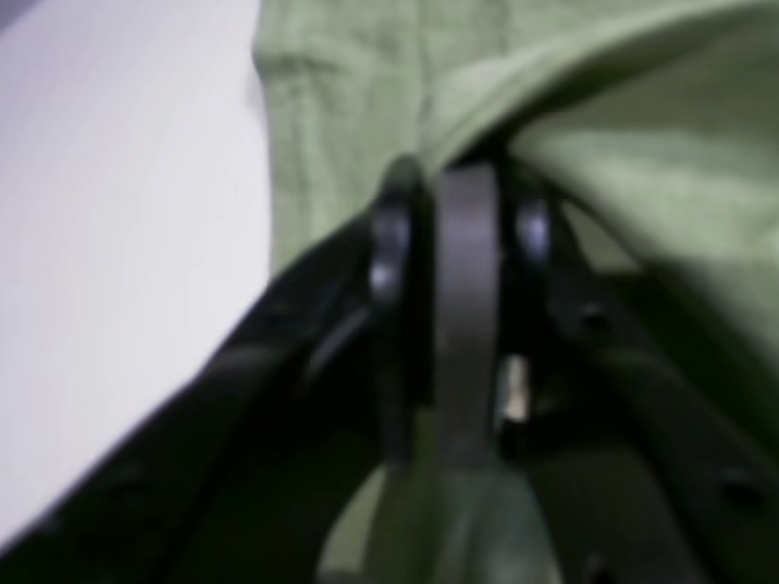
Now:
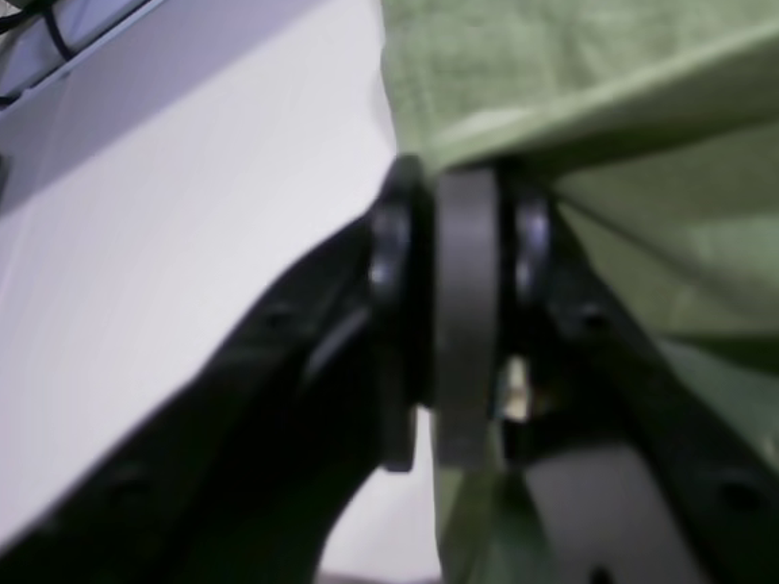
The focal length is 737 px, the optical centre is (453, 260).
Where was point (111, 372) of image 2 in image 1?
out of view
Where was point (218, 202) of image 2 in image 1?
[93, 87]
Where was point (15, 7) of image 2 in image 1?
out of view
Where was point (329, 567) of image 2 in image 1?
hidden
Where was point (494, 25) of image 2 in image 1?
out of view
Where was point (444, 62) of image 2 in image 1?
out of view
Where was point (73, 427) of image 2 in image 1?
out of view
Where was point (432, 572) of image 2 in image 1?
hidden
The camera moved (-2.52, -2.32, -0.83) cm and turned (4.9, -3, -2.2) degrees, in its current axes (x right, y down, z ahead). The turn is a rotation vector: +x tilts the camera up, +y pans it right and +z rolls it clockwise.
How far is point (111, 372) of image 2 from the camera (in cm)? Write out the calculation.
In image 1: out of view, so can't triangulate
Depth by eye: about 29.9 cm
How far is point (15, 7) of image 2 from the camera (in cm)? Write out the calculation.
In image 1: out of view, so can't triangulate
Depth by eye: about 56.6 cm
